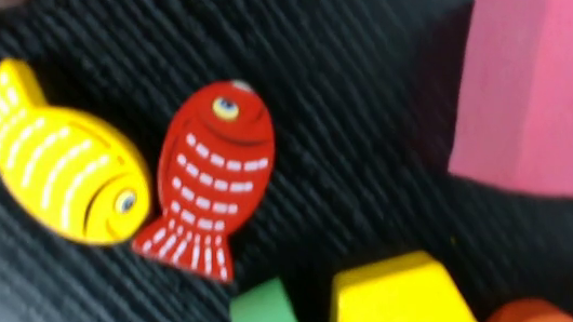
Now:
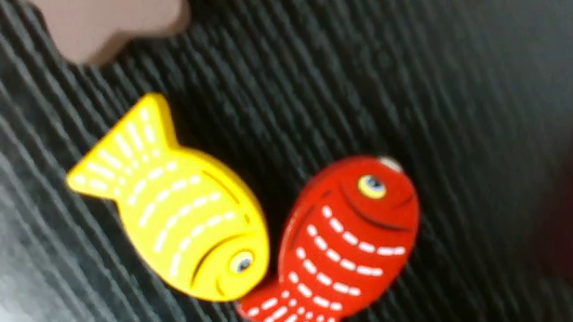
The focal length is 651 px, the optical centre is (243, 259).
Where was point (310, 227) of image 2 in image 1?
[180, 156]
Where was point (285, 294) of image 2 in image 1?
[172, 223]
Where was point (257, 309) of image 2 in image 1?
[150, 243]
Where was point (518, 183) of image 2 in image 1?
[363, 83]
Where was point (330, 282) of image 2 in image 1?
[209, 204]
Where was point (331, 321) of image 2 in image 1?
[218, 240]
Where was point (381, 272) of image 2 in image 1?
[251, 186]
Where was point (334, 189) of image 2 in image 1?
[193, 117]
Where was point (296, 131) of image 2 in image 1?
[154, 73]
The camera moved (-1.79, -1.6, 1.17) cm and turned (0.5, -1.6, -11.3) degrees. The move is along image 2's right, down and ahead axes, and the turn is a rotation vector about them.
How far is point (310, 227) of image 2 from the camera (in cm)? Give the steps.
In image 1: (180, 156)
Lens distortion: small
Without the rotation = (180, 156) rotated by (-0.5, 1.6, 11.3) degrees = (219, 153)
Parallax in x = 219 - 310 = -91 px
Pixels from centre = 219 - 243 = -24 px
Depth = (focal length * move right - pixels from centre * move ahead) / parallax = (651 * (-1.79) - (-24) * 1.17) / (-91) = (-1165.29 - (-28.08)) / (-91) = -1137.21 / (-91) = 12.5 cm
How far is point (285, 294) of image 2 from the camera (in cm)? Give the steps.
In image 1: (172, 223)
Lens distortion: small
Without the rotation = (172, 223) rotated by (-0.5, 1.6, 11.3) degrees = (198, 217)
Parallax in x = 198 - 285 = -87 px
Pixels from centre = 198 - 243 = -45 px
Depth = (focal length * move right - pixels from centre * move ahead) / parallax = (651 * (-1.79) - (-45) * 1.17) / (-87) = (-1165.29 - (-52.65)) / (-87) = -1112.64 / (-87) = 12.8 cm
